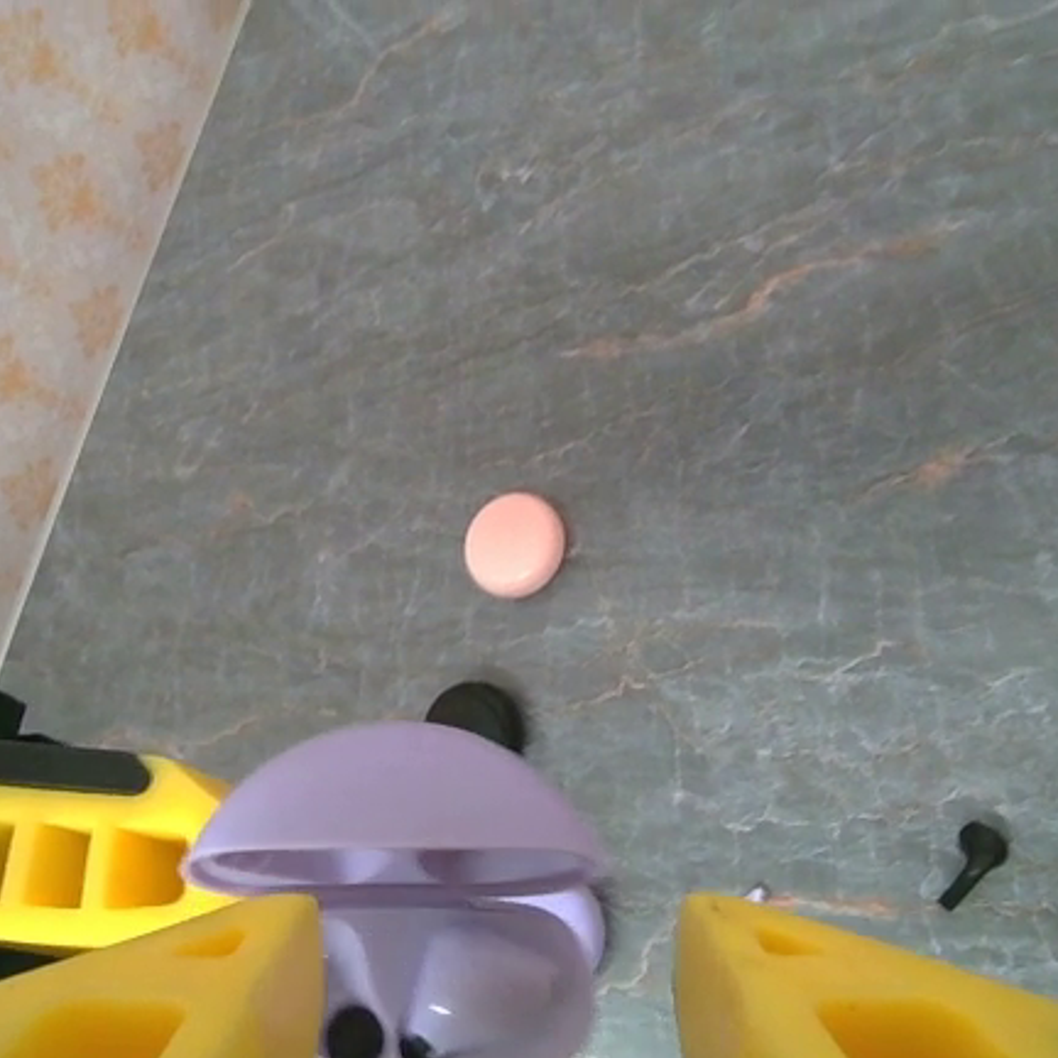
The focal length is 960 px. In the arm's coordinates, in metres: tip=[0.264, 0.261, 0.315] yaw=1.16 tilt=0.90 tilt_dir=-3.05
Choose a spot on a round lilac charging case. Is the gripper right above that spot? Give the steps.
Round lilac charging case: at (449, 865)
Where the gripper would land: (936, 892)
Gap right in the image: about -0.014 m
Gap up in the image: about 0.007 m
Image right, in the arm's axes = (cos(yaw), sin(yaw)) = (cos(1.16), sin(1.16)) = (0.399, 0.917)
Image up, in the arm's axes = (-sin(yaw), cos(yaw)) = (-0.917, 0.399)
Move = gap right * image right + gap up * image up = -0.014 * (0.399, 0.917) + 0.007 * (-0.917, 0.399) = (-0.012, -0.010) m
Target = tip + move = (0.264, 0.261) + (-0.012, -0.010) = (0.252, 0.251) m
Length of the move = sqrt((-0.012)^2 + (-0.010)^2) = 0.016 m
Lined up (within 0.02 m)? 0.016 < 0.02, so yes
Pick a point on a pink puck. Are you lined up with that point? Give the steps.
Pink puck: at (515, 544)
Where the gripper would land: (936, 892)
Gap right in the image: about -0.157 m
Gap up in the image: about 0.151 m
Image right, in the arm's axes = (cos(yaw), sin(yaw)) = (cos(1.16), sin(1.16)) = (0.399, 0.917)
Image up, in the arm's axes = (-sin(yaw), cos(yaw)) = (-0.917, 0.399)
Move = gap right * image right + gap up * image up = -0.157 * (0.399, 0.917) + 0.151 * (-0.917, 0.399) = (-0.201, -0.084) m
Target = tip + move = (0.264, 0.261) + (-0.201, -0.084) = (0.063, 0.177) m
Length of the move = sqrt((-0.201)^2 + (-0.084)^2) = 0.218 m
Lined up (within 0.02 m)? 0.218 >= 0.02, so no
